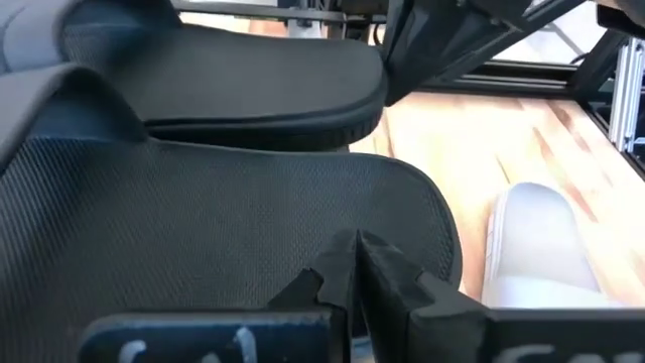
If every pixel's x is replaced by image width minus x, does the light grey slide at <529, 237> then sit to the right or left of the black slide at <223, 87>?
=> left
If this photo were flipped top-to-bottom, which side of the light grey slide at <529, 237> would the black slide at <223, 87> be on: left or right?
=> left
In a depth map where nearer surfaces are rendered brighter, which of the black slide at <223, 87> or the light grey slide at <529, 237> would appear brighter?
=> the black slide
